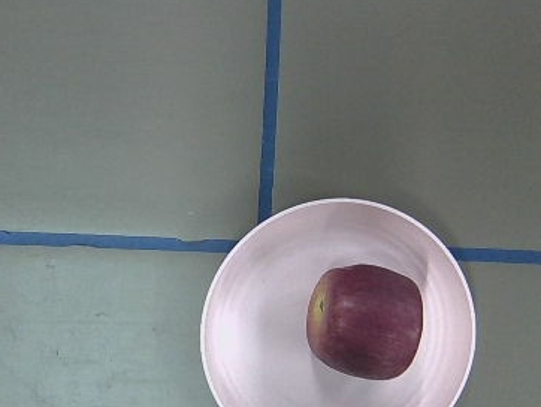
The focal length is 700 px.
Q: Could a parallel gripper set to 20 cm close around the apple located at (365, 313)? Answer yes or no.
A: Yes.
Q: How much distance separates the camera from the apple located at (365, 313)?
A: 44.0 cm.
